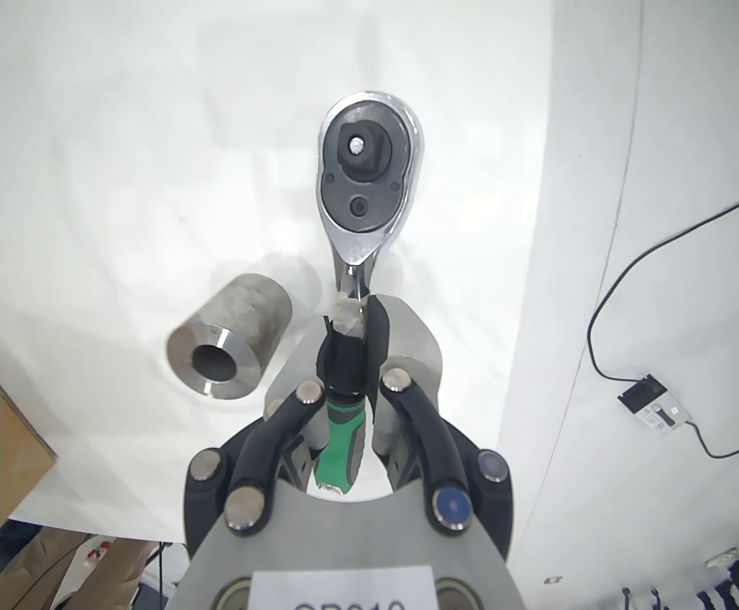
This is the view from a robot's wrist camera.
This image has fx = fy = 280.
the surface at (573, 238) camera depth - 70.7 cm
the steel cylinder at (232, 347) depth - 10.2 cm
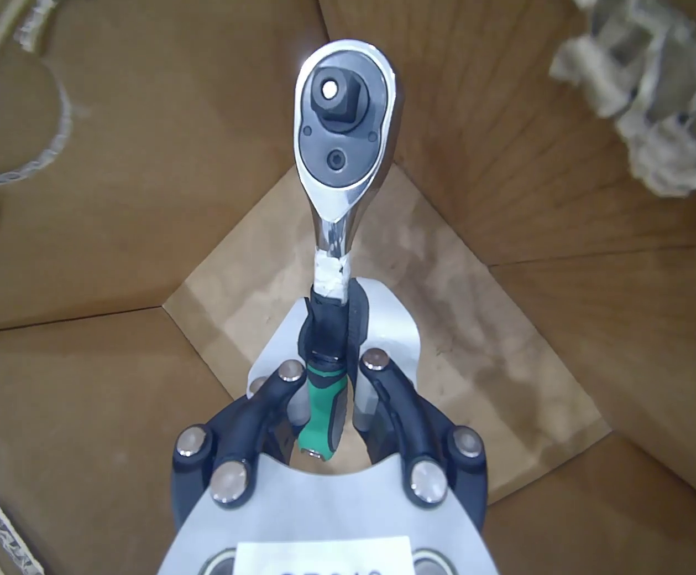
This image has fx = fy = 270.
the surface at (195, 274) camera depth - 22.5 cm
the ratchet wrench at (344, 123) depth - 8.1 cm
